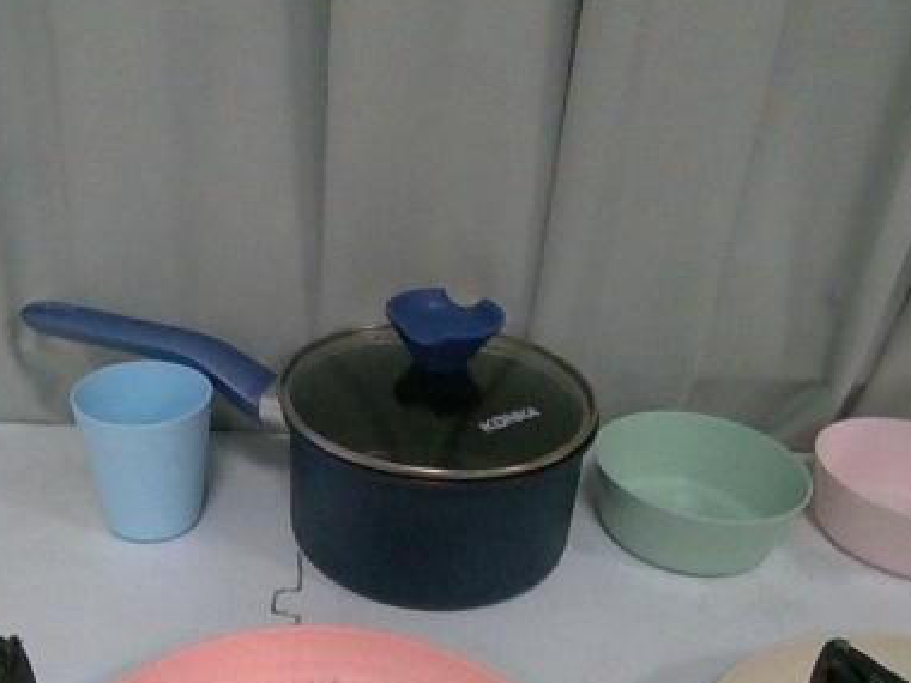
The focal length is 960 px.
1. Should a centred tool travel away from or towards the right side of the frame to grab the light blue cup?
1. away from
2. towards
1.
2. If this photo were flipped horizontally, would the light blue cup appear on the left or right side of the gripper?
1. right
2. left
1.
